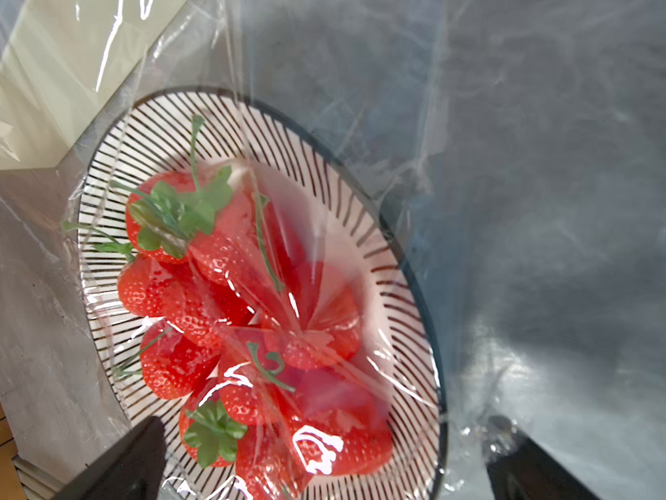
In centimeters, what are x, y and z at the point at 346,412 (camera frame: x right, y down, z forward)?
(0.5, 5.6, 12.1)

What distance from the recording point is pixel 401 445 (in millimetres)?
118

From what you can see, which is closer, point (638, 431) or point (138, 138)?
point (638, 431)

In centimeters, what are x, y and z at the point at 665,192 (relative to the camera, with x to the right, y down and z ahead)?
(9.2, -1.5, 9.3)

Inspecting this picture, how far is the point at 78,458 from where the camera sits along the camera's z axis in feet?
1.241

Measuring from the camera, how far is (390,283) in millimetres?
108

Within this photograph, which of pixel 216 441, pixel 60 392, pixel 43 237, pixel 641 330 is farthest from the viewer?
pixel 60 392

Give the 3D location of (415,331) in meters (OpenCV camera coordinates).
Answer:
(0.025, 0.023, 0.101)

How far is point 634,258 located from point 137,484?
0.150 meters

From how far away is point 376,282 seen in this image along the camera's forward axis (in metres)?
0.112

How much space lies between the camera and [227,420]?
153 millimetres

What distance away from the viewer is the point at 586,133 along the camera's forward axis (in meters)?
0.098

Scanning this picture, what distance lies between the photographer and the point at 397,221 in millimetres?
131

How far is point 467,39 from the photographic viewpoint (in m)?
0.107

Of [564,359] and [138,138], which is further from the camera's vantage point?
[138,138]

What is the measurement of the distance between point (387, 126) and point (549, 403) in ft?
0.364

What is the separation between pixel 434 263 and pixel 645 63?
0.078 m

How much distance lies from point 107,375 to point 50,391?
277mm

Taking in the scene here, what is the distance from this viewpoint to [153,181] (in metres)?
0.140

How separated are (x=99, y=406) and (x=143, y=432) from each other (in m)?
0.308

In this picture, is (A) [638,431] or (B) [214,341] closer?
(A) [638,431]

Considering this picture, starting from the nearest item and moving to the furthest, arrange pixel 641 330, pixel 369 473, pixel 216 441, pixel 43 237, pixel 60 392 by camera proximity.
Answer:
1. pixel 641 330
2. pixel 369 473
3. pixel 216 441
4. pixel 43 237
5. pixel 60 392

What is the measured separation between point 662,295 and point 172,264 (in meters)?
0.177
